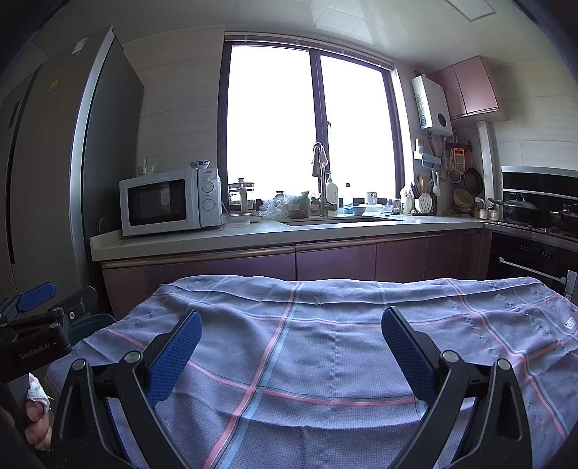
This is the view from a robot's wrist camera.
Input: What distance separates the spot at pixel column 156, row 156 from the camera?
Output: 1043 millimetres
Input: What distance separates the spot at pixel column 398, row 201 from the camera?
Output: 1615 millimetres
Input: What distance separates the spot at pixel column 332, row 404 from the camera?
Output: 173 millimetres
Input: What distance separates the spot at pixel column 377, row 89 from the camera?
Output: 1470 millimetres
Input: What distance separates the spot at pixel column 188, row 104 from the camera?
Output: 1029 millimetres
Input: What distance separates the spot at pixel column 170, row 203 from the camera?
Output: 796 millimetres
